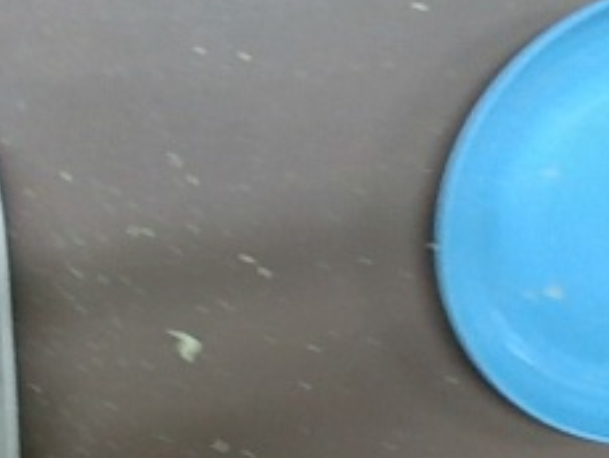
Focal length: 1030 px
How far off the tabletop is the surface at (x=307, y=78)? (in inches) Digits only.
0.0
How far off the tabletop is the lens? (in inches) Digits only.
18.1
